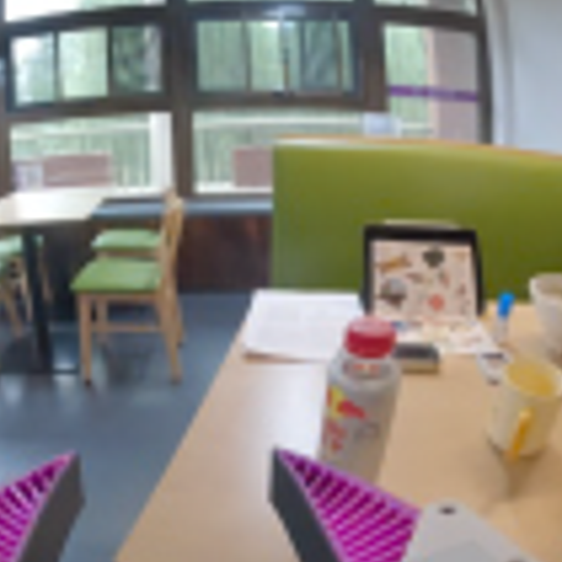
between the spot at pixel (99, 56) and the spot at pixel (200, 489) which is further from camera
1: the spot at pixel (200, 489)
2: the spot at pixel (99, 56)
-> 2: the spot at pixel (99, 56)
what depth is the spot at pixel (484, 388) at
1: 63 cm
2: 89 cm
3: 126 cm
-> 1: 63 cm
I'm wondering how far the spot at pixel (93, 398) is from the spot at pixel (484, 388).
1: 87 cm
2: 342 cm
3: 677 cm
4: 173 cm
-> 4: 173 cm
Taking depth into account, what's the distance between the spot at pixel (200, 489) and the spot at pixel (147, 115)?
1: 1286 cm
2: 291 cm
3: 611 cm
4: 2706 cm
-> 2: 291 cm
Estimate depth: the spot at pixel (147, 115).
1: 2886 cm
2: 1340 cm
3: 289 cm
4: 622 cm
-> 3: 289 cm
Find the distance between the spot at pixel (404, 420) and the camera.
1: 56 cm
2: 25 cm
3: 38 cm
-> 1: 56 cm
What's nearer the camera in this picture, the spot at pixel (93, 398) or the spot at pixel (275, 318)?
1: the spot at pixel (93, 398)
2: the spot at pixel (275, 318)
-> 2: the spot at pixel (275, 318)
Give the 3D distance separating the spot at pixel (275, 318) and the spot at pixel (404, 420).
1: 50 cm
2: 15 cm
3: 33 cm
4: 22 cm
-> 3: 33 cm
